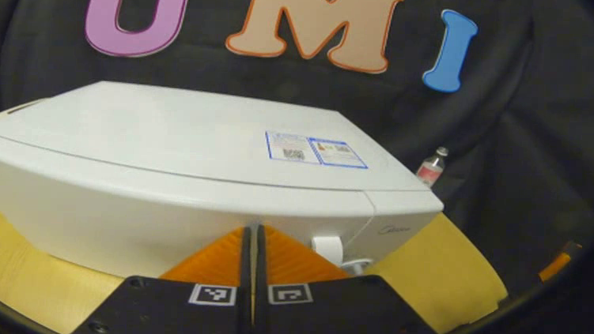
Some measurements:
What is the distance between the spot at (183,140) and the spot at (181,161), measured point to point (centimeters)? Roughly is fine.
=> 3
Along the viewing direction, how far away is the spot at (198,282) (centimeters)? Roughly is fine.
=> 8
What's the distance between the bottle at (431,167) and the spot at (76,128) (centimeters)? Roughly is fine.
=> 69
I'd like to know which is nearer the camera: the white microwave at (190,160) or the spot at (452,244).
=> white microwave at (190,160)
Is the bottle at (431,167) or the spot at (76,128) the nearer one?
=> spot at (76,128)
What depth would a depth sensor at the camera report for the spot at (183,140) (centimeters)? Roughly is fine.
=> 18
